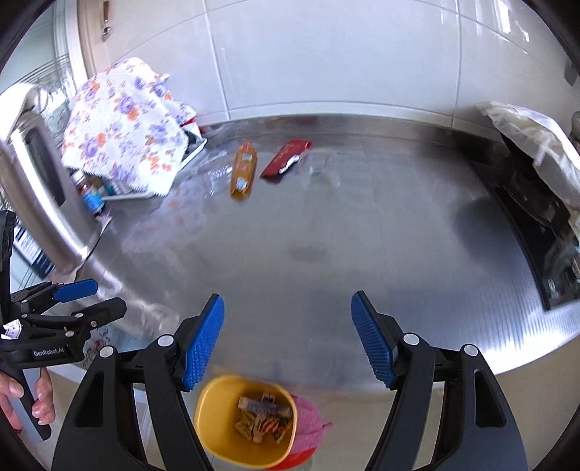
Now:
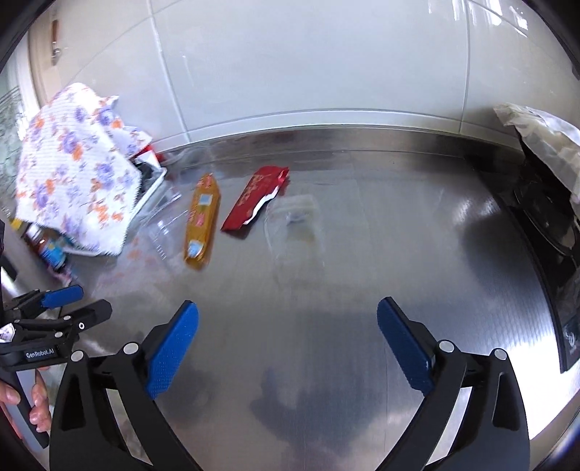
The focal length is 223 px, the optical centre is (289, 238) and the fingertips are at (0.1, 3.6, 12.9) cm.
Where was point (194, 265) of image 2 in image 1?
[238, 198]
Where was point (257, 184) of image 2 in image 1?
[288, 149]
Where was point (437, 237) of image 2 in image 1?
[433, 212]
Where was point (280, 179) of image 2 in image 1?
[305, 148]
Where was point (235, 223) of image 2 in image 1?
[272, 170]
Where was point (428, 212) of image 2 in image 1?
[426, 191]
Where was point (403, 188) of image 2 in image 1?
[404, 169]
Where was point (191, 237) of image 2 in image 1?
[238, 175]
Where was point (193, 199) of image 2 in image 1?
[237, 156]
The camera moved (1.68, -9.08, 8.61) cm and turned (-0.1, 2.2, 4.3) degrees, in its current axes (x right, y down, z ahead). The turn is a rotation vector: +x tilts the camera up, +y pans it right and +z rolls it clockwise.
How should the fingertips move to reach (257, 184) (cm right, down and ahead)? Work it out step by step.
Same point in image 1: (288, 149)
Lens distortion: too large to triangulate
Depth by eye ≈ 32.1 cm
Right of the camera ≈ -4.7 cm
Down from the camera ≈ -7.9 cm
From the fingertips = (right, down, depth) - fingertips = (-4.7, -7.9, 32.1) - (0.1, 3.6, 12.9) = (-4.8, -11.5, 19.2) cm
Would closing now pinch that exact spot? no
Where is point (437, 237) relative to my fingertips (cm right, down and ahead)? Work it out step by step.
Same point in image 1: (433, 212)
Lens distortion: too large to triangulate
Depth by eye ≈ 23.0 cm
Right of the camera ≈ 18.2 cm
Down from the camera ≈ 0.0 cm
From the fingertips = (right, down, depth) - fingertips = (18.2, 0.0, 23.0) - (0.1, 3.6, 12.9) = (18.1, -3.6, 10.1) cm
Would closing now pinch that exact spot? no
